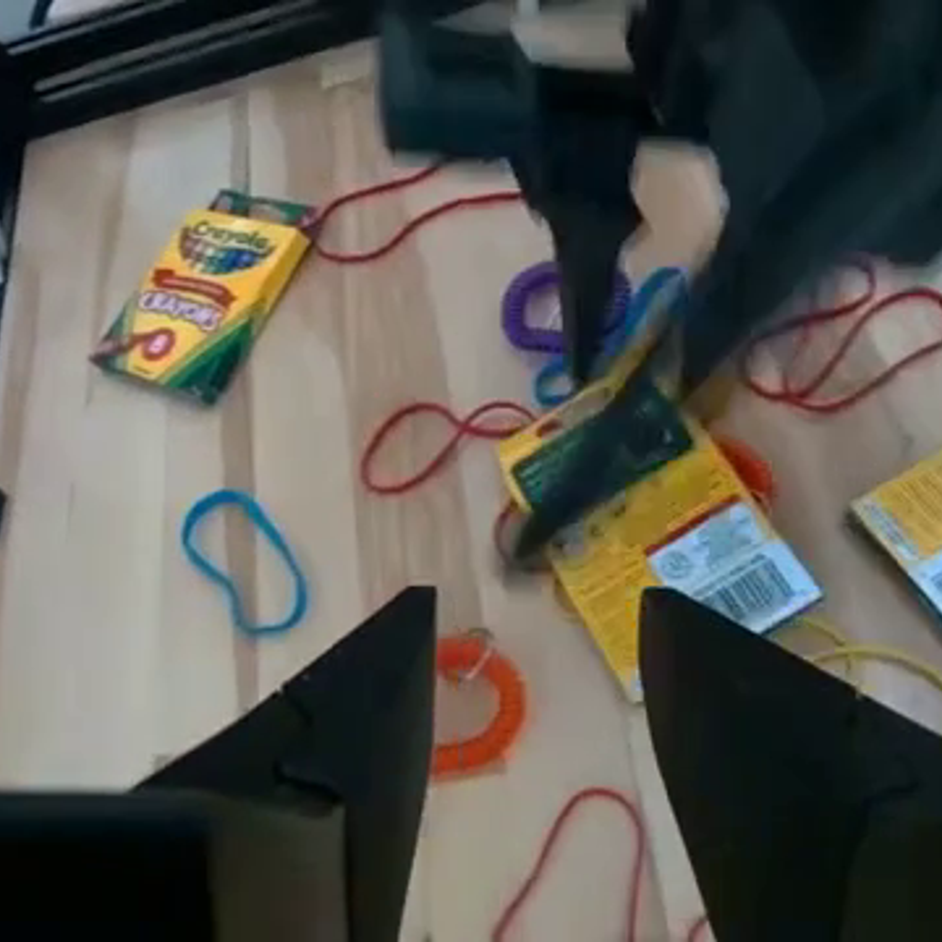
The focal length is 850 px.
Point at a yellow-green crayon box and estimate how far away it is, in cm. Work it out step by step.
Position in the image: (187, 325)
Edge pixels: (151, 382), (255, 219)
Size in the image = √((255 - 151)² + (382 - 219)²) = 193 px
Physical size ≈ 9.6 cm
Distance from the camera = focal length × physical size / size in the image = 850 × 9.6 / 193 = 42.3 cm
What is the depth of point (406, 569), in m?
0.334
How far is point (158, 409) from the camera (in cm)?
39.7
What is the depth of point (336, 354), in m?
0.387
